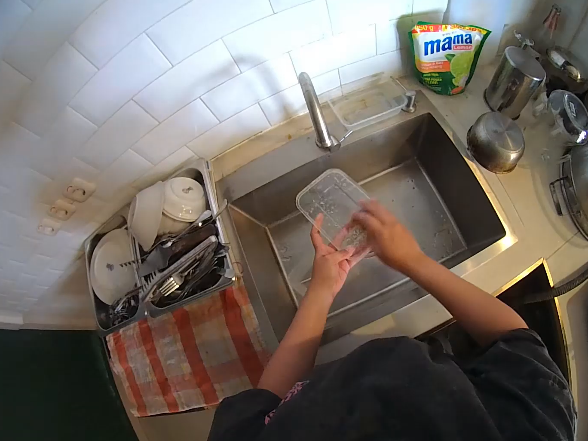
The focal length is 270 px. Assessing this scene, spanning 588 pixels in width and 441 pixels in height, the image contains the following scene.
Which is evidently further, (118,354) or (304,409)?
(118,354)

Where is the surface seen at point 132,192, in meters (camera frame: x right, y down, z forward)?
(-0.440, -0.084, 0.622)

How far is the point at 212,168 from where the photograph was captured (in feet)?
2.169

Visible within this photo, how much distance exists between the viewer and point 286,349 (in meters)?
0.399

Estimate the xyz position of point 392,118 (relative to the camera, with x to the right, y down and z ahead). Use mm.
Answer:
(234, -252, 575)

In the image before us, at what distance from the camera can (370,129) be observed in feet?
1.881

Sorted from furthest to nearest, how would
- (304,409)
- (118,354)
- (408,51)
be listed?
(118,354), (408,51), (304,409)

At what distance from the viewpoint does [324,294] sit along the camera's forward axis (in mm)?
436

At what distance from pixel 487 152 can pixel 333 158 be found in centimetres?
36.6

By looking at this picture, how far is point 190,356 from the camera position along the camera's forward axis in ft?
1.769

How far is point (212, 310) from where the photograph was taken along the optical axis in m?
0.555

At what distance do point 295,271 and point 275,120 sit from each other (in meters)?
0.412

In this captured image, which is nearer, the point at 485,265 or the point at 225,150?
the point at 485,265

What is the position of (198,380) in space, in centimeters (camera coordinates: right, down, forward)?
(-23.5, 37.6, 51.8)

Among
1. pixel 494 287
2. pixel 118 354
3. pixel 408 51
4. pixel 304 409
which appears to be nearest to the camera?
pixel 304 409

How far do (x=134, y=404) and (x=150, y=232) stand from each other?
0.552 meters

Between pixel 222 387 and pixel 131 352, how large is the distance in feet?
1.034

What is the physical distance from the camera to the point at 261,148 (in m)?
0.643

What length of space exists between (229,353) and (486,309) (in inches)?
20.32

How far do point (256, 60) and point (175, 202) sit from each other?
34.4cm

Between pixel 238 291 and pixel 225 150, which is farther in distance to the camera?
pixel 225 150

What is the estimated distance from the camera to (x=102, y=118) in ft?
1.302

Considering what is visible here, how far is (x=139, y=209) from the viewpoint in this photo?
0.513 meters
